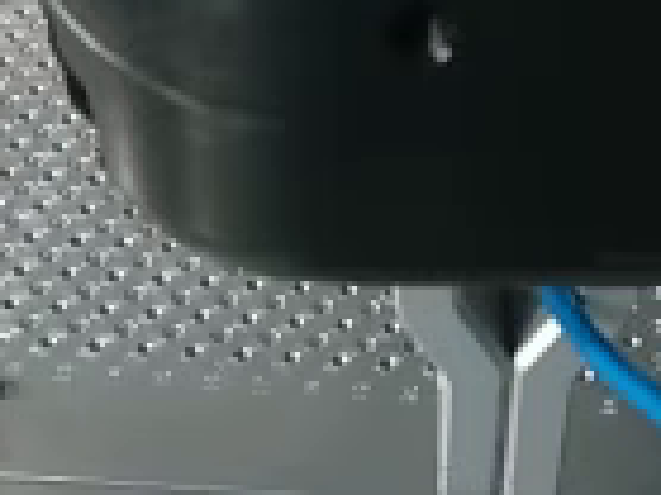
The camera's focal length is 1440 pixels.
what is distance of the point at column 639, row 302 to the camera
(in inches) about 24.0 inches
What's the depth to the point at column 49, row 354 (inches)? about 23.3 inches
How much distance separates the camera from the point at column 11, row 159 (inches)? about 26.7 inches
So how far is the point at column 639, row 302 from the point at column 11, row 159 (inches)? about 11.5 inches
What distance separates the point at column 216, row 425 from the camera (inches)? about 22.2 inches
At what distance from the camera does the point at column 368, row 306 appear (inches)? about 24.0 inches
